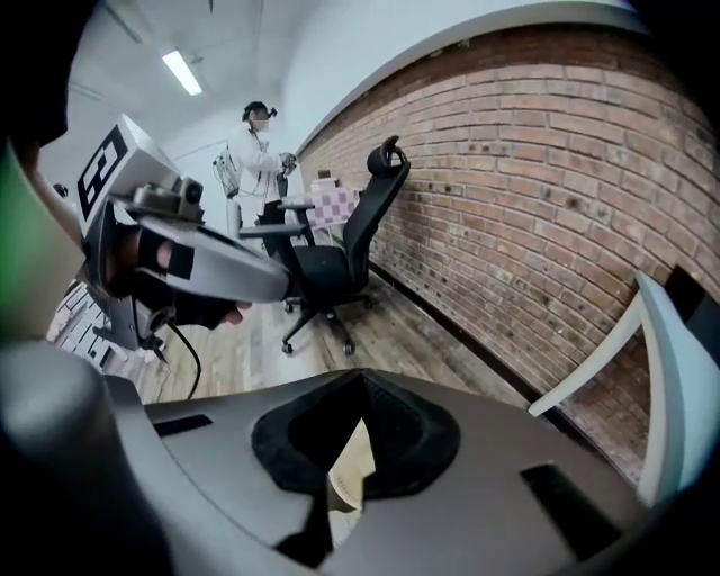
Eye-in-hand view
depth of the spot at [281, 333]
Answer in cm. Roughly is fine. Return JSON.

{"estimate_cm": 110}

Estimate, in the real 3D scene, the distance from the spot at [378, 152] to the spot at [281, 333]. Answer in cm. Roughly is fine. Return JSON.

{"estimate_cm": 121}

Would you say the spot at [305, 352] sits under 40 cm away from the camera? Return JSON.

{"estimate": false}

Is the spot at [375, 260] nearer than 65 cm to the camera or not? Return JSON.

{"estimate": false}

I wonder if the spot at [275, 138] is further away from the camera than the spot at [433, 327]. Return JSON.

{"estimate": true}

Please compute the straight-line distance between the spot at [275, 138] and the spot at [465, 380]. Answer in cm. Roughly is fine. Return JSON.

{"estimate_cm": 427}

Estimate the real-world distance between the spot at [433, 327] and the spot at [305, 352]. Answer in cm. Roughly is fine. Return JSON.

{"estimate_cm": 82}

